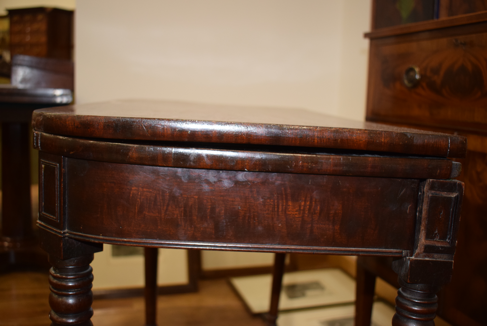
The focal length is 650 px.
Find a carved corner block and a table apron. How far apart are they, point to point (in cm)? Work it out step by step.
Carved corner block: at (433, 234), depth ≈ 67.4 cm
Table apron: at (226, 208), depth ≈ 67.2 cm
Difference across the image ≈ 21.8 cm
Depth difference = 67.4 − 67.2 = 0.2 cm
Distance = √(difference across the image² + depth difference²) = √(21.8² + 0.2²) = 21.8 cm
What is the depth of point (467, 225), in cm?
94.1
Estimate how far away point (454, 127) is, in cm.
95.0
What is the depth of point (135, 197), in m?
0.675
